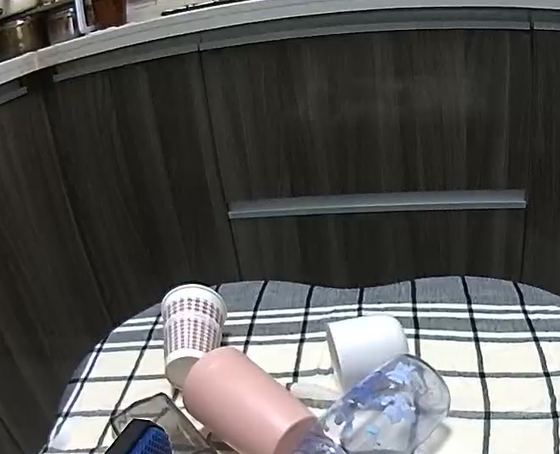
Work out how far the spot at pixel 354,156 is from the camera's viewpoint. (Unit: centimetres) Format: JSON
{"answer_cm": 97.6}
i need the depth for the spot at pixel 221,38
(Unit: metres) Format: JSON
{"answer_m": 0.925}
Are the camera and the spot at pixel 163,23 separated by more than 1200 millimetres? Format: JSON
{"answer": false}
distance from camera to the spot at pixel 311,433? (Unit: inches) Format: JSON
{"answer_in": 14.3}
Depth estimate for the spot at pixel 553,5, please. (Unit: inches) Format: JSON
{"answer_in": 29.3}
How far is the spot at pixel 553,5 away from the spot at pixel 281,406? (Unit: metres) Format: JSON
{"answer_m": 0.773}
